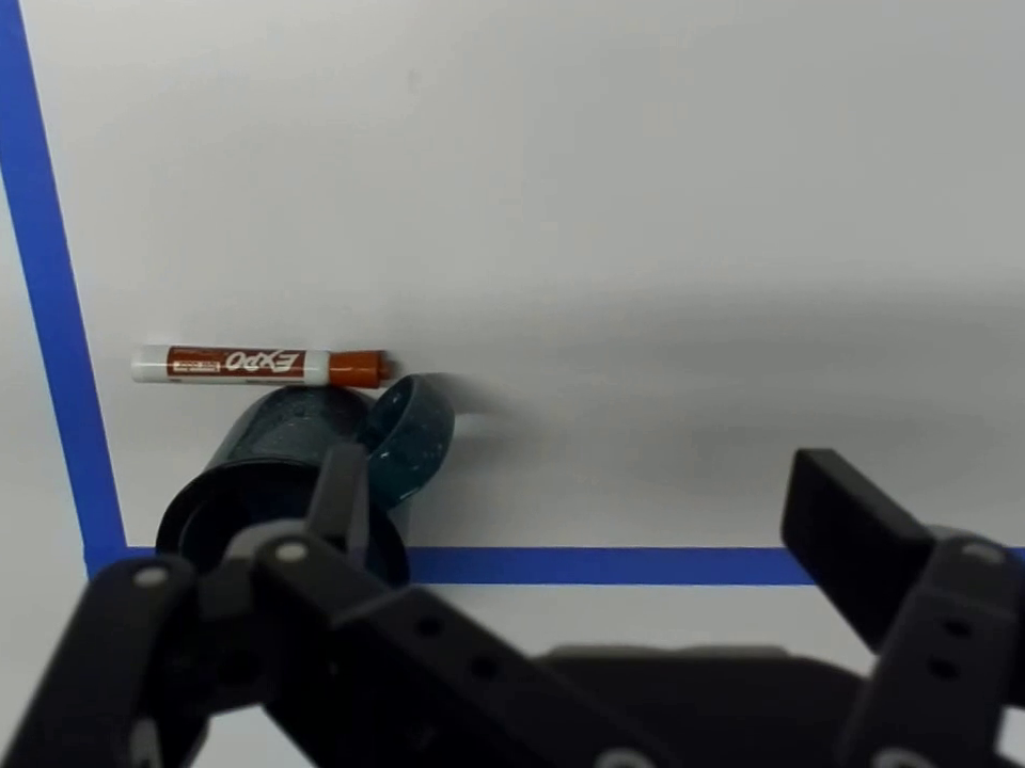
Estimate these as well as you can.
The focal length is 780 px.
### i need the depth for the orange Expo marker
37.7 cm

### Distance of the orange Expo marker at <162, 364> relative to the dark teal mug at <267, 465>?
12.1 cm

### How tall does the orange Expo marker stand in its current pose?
1.7 cm

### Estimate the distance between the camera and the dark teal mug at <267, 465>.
28.6 cm

